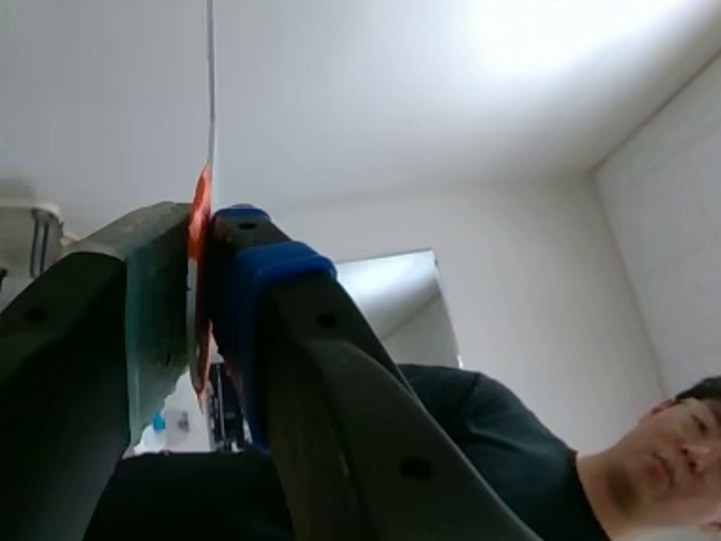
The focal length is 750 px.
**If I'm looking through this camera, how far away is the spot at (520,95)? Report lengths in metres. Digits only.**
2.06

**Is the spot at (35,232) set back farther from the camera than the spot at (334,188)? Yes or no?**
No.

**What's the distance from my viewpoint to the spot at (515,314)? Report lengths in metres. Digits only.**
2.60

**what's the real distance the spot at (515,314) to the spot at (410,297)
Report lengths in metres. Digits only.**
0.37

**Which is more close to camera, the spot at (372,202) or the spot at (69,194)?**
spot at (69,194)

**What's the z-distance of the spot at (410,297) from the camera? Report lengths in metres. Digits only.**
2.75

